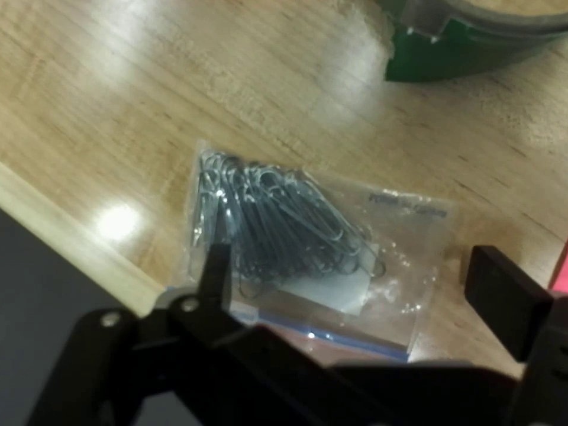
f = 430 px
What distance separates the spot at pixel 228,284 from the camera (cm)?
13.9

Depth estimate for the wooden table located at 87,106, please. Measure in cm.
19.0

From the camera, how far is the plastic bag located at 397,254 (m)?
0.174

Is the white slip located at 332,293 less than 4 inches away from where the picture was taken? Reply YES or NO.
NO

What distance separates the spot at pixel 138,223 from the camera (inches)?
7.7

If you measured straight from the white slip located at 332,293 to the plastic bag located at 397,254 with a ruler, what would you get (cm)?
3.1

